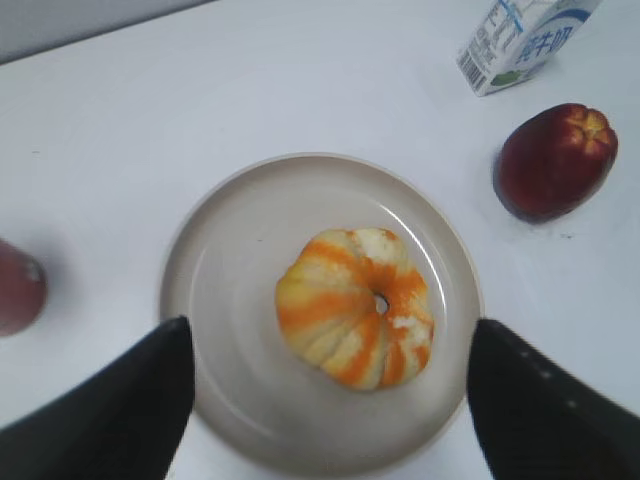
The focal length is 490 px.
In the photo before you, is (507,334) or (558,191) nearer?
(507,334)

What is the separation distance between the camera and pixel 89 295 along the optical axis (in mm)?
354

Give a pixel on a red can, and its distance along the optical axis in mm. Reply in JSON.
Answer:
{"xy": [18, 285], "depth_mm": 315}

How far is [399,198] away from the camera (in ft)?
1.283

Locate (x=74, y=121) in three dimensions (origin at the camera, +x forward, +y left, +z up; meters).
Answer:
(0.394, 0.198, 0.083)

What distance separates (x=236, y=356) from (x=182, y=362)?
0.782ft

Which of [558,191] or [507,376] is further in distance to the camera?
[558,191]

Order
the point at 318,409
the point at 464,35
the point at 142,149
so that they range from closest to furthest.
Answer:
1. the point at 318,409
2. the point at 142,149
3. the point at 464,35

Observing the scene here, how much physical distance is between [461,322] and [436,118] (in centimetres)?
18.7

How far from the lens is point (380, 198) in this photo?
0.397m

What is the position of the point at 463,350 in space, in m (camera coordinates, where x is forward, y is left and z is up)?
(0.344, -0.098, -0.087)

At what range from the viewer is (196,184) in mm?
391

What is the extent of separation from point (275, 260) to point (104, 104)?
0.627 ft

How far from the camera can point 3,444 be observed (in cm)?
6.9

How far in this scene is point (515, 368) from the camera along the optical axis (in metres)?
0.094

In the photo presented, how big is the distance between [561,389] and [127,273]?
1.092 feet

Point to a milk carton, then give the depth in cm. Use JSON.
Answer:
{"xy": [522, 38], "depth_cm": 38.2}

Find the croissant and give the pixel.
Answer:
(355,307)

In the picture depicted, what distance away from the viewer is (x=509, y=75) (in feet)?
1.420

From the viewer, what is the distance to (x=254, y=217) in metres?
0.378

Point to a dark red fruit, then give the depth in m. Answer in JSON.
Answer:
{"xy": [555, 161], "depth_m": 0.350}
